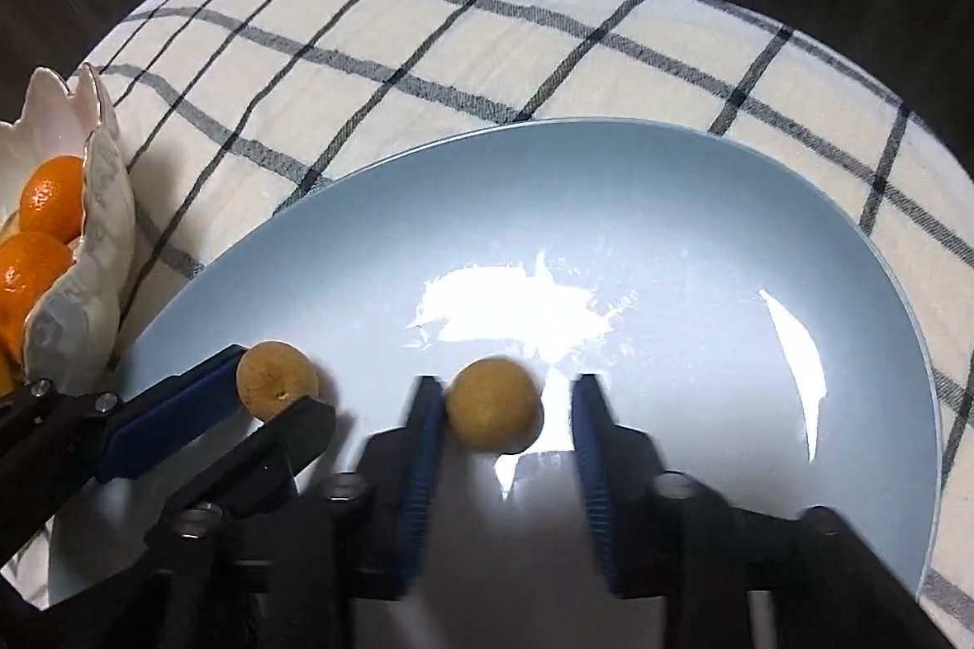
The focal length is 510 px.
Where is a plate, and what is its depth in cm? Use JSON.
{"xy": [665, 261], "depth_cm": 13.8}
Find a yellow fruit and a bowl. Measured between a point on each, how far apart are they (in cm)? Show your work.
Yellow fruit: at (491, 395), depth ≈ 11.6 cm
Bowl: at (73, 362), depth ≈ 11.6 cm
Gap across the image ≈ 13.5 cm
Depth gap = 11.6 - 11.6 = 0.0 cm
Distance = sqrt(gap across the image^2 + depth gap^2) = sqrt(13.5^2 + 0.0^2) = 13.5 cm
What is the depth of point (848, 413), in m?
0.107
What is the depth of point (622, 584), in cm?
6.7
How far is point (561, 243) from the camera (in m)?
0.145
